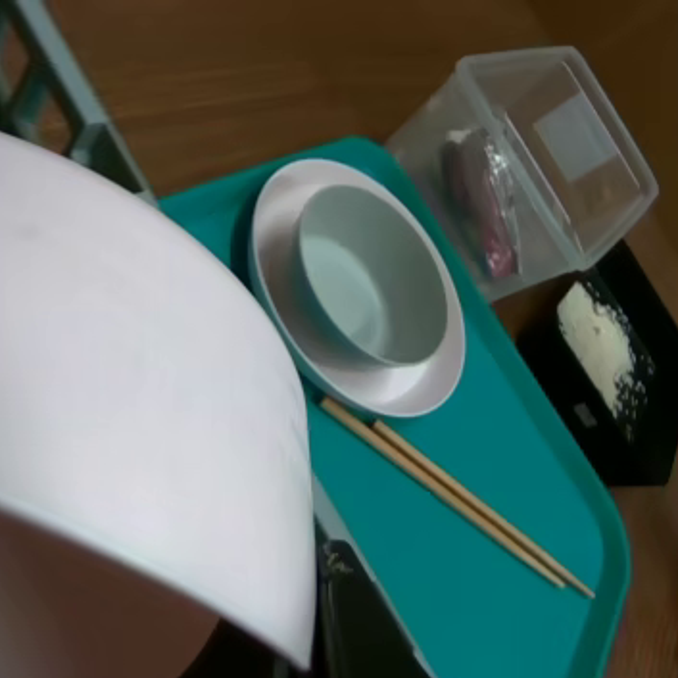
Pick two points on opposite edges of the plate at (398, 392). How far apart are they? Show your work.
True size ≈ 18.3 cm
Opposite edges: (283, 167), (428, 411)
Apparent size = √((428 - 283)² + (411 - 167)²) = 284 px
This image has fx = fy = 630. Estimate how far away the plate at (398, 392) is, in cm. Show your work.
Distance = focal length × true size / apparent size = 630 × 18.3 / 284 = 40.6 cm
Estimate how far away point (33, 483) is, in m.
0.053
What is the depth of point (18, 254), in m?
0.065
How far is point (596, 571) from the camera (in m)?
0.495
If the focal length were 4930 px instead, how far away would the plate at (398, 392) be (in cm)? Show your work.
Distance = focal length × true size / apparent size = 4930 × 18.3 / 284 = 317.7 cm
